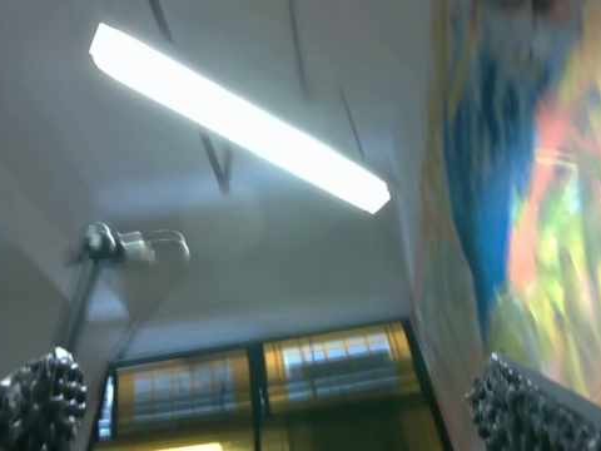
Measured from the camera, the surface at (527, 264) is 1.20 meters away.
Looking through the camera, the surface at (541, 234) is about 1.10 meters away.
In the comparison between the surface at (167, 171) and the surface at (144, 347), the closer to the camera is the surface at (167, 171).
